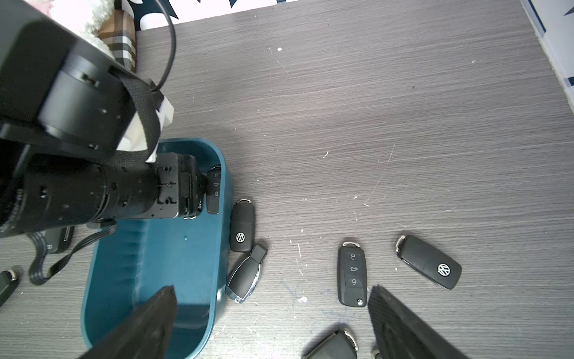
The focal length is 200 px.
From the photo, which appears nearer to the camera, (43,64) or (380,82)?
(43,64)

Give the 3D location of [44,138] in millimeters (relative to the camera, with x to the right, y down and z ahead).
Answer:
(-128, -22, 109)

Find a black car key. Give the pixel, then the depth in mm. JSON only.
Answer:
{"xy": [214, 187], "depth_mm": 295}

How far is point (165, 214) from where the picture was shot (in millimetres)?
208

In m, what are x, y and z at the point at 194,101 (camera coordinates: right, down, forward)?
(-0.159, -0.139, 0.378)

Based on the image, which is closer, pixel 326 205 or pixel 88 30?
pixel 326 205

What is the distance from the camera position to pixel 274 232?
0.29m

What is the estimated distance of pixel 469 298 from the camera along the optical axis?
0.23 m

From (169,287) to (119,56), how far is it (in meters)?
0.47

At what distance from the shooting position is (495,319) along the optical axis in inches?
8.86

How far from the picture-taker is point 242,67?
380mm

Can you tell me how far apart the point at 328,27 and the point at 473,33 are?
0.754ft

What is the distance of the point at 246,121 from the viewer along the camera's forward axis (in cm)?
34.5

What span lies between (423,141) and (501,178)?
0.326 feet

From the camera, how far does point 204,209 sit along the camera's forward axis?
31.1 cm

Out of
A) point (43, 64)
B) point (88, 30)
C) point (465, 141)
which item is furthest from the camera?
point (88, 30)

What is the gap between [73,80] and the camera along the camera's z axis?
108mm

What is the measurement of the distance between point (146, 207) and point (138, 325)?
0.15 meters
